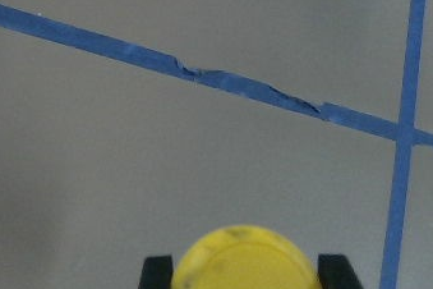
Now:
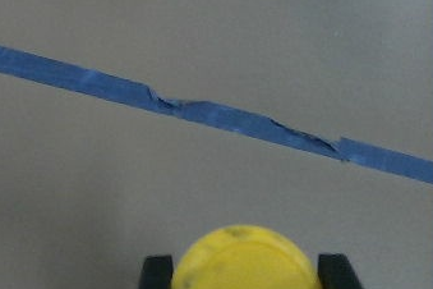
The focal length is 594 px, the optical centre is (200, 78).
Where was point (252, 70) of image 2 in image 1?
[257, 46]
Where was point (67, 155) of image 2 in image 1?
[113, 109]
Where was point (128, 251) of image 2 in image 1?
[157, 181]
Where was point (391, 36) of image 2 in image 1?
[372, 19]
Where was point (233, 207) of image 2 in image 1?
[236, 152]
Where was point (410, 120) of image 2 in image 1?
[381, 89]
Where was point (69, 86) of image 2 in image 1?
[115, 56]
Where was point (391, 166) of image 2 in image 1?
[362, 125]
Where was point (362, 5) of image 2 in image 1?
out of view
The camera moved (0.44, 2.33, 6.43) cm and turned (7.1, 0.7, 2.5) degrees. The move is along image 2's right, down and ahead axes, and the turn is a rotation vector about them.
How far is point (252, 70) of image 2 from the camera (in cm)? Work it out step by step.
Same point in image 1: (257, 46)
Lens distortion: small
With the camera's turn undone = (257, 46) rotated by (-7.1, -0.7, -2.5) degrees = (250, 117)
Shift in y = 117 − 70 = 47 px
Pixels from centre = 117 − 78 = 39 px
Depth = (focal length × move down − pixels from centre × move ahead) / shift = (594 × 2.33 − 39 × 6.43) / 47 = (1384.02 − 250.77) / 47 = 1133.25 / 47 = 24.1 cm
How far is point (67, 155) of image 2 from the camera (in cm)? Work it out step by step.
Same point in image 1: (113, 109)
Lens distortion: small
With the camera's turn undone = (113, 109) rotated by (-7.1, -0.7, -2.5) degrees = (107, 188)
Shift in x = 107 − 67 = 40 px
Pixels from centre = 107 − 200 = -93 px
Depth = (focal length × move right − pixels from centre × move ahead) / shift = (594 × 0.44 − (-93) × 6.43) / 40 = (261.36 − (-597.99)) / 40 = 859.35 / 40 = 21.5 cm
